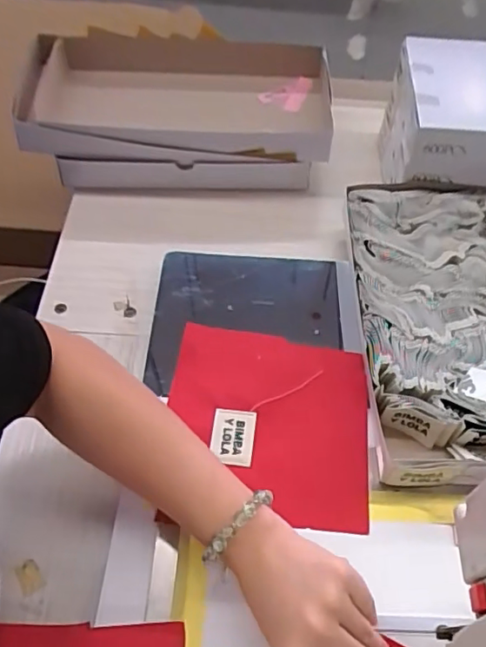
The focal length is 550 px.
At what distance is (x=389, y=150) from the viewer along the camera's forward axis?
0.662 m

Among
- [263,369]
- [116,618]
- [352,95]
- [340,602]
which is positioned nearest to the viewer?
[340,602]

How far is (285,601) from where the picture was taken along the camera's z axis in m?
0.308

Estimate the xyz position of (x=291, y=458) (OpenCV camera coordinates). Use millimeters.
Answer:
(40, 111, 436)

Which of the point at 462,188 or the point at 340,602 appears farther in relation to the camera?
the point at 462,188

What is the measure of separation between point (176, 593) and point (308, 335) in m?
0.255

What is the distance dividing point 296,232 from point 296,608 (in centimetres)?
41.7

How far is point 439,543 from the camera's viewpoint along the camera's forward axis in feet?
1.328

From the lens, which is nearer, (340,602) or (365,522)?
(340,602)

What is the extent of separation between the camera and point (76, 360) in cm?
38.1

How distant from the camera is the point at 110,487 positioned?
43.5cm

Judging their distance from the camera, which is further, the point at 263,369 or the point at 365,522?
the point at 263,369

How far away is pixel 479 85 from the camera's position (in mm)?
615

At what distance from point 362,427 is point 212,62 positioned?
1.619 ft

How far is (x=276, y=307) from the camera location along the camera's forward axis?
21.06 inches

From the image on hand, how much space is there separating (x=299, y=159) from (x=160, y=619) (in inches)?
18.90

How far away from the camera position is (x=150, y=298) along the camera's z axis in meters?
0.556

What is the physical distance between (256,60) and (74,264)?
1.097 ft

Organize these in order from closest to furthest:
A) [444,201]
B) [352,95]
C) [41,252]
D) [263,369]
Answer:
[263,369]
[444,201]
[352,95]
[41,252]

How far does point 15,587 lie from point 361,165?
0.563m

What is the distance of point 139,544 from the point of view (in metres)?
0.401

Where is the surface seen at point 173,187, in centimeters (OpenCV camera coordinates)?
(-7.7, -14.9, 64.5)

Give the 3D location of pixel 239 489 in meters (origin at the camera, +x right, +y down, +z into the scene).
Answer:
(-0.003, 0.116, 0.370)
